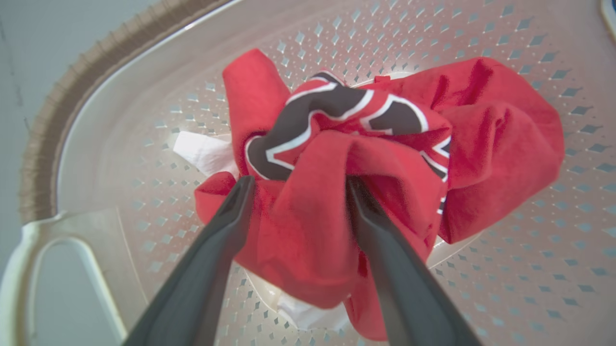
the spot at pixel column 446, row 227 camera range (centimeters): 15.9
distance camera to the white scrap at pixel column 202, row 151 (centimeters): 18.3
depth to the spot at pixel column 341, row 114 (centimeters): 8.7
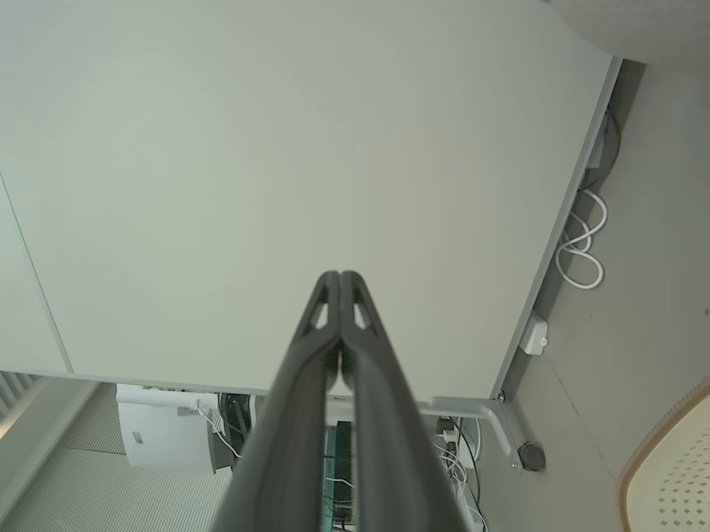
the basket at pixel column 702, row 443 camera range (centimeters): 38.0
distance camera to the spot at pixel column 89, row 190 (centimeters): 69.2
depth to the spot at pixel column 698, row 264 (centimeters): 51.1
